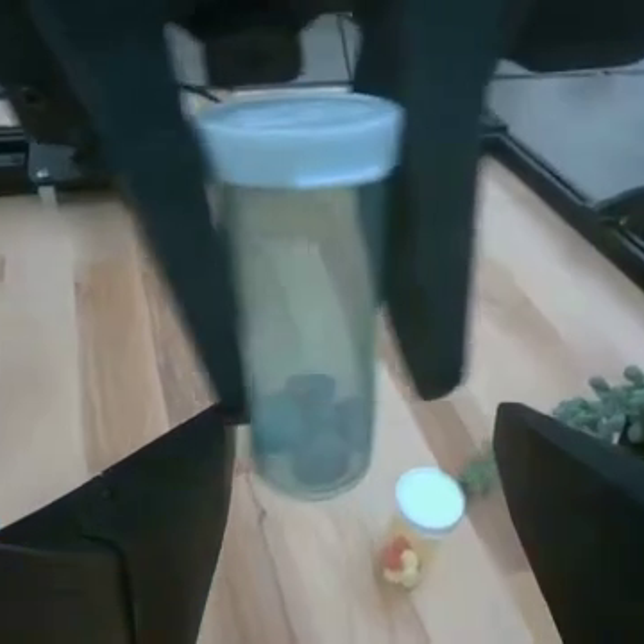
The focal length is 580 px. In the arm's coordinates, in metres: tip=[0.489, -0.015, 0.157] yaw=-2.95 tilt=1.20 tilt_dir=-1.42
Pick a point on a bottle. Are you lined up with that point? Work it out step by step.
Bottle: at (299, 149)
Where the gripper would land if it went straight down: (367, 423)
Gap right in the picture ~ -0.018 m
Gap up in the picture ~ -0.005 m, after correcting for the viewing angle (in raw pixels, the point is above the landing spot)
Picture right, in the arm's axes = (cos(yaw), sin(yaw)) = (cos(-2.95), sin(-2.95)) = (-0.982, -0.190)
Picture up, in the arm's axes = (-sin(yaw), cos(yaw)) = (0.190, -0.982)
Move = gap right * picture right + gap up * picture up = -0.018 * (-0.982, -0.190) + (-0.005) * (0.190, -0.982) = (0.017, 0.008) m
Goal = tip + move = (0.489, -0.015) + (0.017, 0.008) = (0.506, -0.007) m
Length of the move = sqrt(0.017**2 + 0.008**2) = 0.019 m
Lined up (within 0.02 m)? 0.019 < 0.02, so yes
